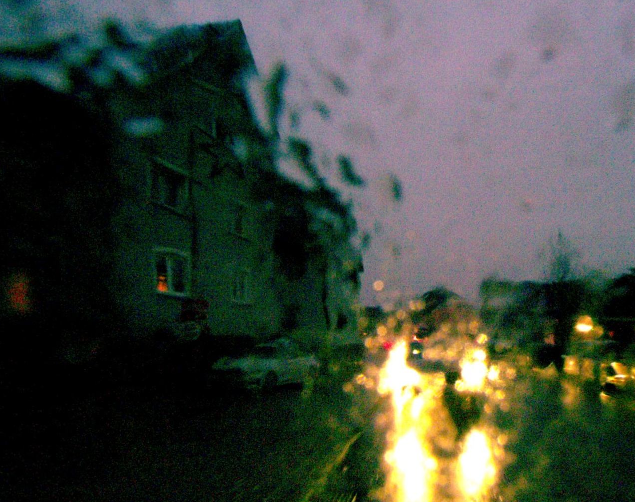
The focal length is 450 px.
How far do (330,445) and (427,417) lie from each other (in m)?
3.38

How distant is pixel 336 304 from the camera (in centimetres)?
2557

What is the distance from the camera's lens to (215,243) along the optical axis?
15653mm

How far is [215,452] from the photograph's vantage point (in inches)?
268

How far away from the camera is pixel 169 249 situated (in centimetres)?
1375

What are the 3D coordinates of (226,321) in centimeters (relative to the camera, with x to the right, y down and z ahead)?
(-279, 231, 1565)

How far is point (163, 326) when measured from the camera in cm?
1315

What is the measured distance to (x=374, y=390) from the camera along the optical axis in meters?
14.9

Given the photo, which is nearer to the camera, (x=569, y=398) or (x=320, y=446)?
(x=320, y=446)

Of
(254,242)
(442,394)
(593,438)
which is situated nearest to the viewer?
(593,438)

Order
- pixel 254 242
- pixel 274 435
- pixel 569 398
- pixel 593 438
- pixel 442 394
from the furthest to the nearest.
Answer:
pixel 254 242 > pixel 569 398 > pixel 442 394 > pixel 274 435 > pixel 593 438

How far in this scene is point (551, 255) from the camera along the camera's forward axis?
67.9 ft

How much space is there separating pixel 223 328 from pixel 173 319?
2.26m

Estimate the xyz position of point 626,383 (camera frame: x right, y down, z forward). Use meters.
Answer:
(8.34, 3.44, 10.44)

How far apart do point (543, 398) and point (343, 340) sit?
52.6 ft

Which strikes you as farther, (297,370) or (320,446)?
(297,370)

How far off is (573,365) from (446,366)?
8927 mm

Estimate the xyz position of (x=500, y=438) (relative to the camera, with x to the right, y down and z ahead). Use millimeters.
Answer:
(2988, 3068, 6750)

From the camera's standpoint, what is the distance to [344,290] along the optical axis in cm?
2732

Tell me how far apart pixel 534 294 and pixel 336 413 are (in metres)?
68.7

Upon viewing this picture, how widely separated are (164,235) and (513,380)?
42.9ft

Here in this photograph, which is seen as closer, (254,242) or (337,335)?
(254,242)

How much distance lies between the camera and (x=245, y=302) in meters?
17.1
